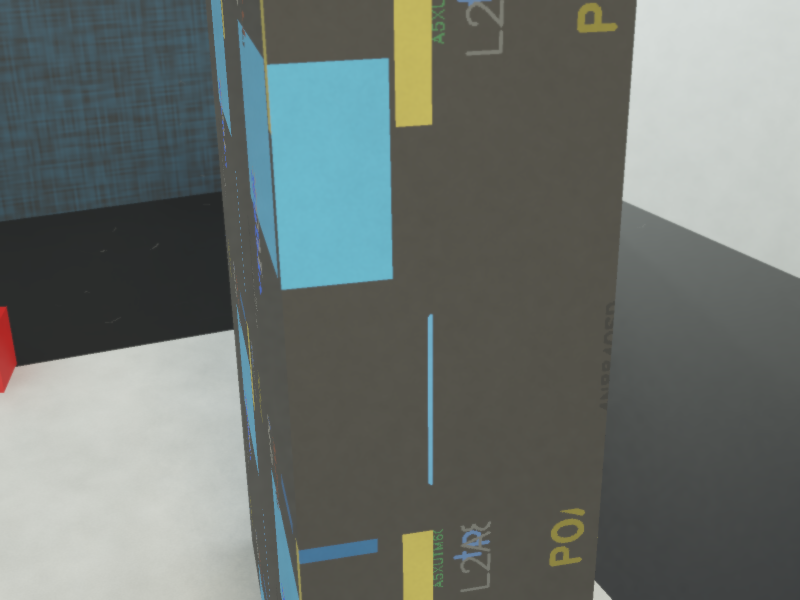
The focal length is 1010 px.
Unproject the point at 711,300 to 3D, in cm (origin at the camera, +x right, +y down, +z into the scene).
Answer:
(19.0, 0.0, 61.8)

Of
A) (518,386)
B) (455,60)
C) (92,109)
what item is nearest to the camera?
(455,60)

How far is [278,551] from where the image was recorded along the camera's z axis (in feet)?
0.778

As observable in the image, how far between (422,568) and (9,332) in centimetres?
41.3

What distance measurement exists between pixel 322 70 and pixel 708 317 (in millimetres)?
488

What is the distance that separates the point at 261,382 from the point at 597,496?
0.085m

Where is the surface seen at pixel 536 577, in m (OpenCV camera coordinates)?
(0.026, 0.053, 0.194)

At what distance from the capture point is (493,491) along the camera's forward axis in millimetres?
184

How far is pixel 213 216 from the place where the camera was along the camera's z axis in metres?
0.786

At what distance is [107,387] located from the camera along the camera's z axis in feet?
1.715

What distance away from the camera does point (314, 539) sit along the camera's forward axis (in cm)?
17.9

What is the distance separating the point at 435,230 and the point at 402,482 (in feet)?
0.154

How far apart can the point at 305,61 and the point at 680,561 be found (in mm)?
299

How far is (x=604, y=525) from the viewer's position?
40.7 centimetres

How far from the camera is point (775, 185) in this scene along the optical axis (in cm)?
247.3

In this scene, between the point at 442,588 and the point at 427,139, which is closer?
the point at 427,139

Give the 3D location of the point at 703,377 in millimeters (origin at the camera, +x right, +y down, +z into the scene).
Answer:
(157, 40, 524)

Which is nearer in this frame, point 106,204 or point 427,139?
point 427,139

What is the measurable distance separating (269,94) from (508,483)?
0.083 metres

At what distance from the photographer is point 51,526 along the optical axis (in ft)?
1.348

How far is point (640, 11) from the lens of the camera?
2.453m

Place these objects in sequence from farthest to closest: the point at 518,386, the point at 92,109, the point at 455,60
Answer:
the point at 92,109 > the point at 518,386 > the point at 455,60
